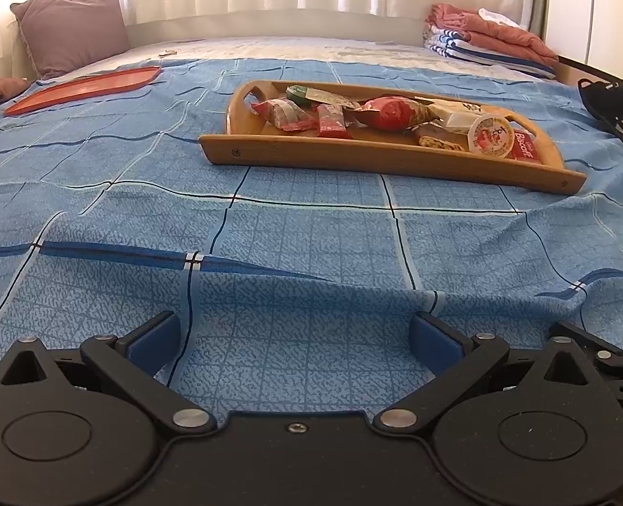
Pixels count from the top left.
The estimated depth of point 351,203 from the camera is 10 inches.
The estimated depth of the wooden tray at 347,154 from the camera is 11 inches.
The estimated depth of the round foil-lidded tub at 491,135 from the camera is 12 inches.
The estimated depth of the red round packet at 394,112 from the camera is 13 inches.
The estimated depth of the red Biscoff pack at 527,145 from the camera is 13 inches.
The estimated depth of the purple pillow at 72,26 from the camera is 38 inches.
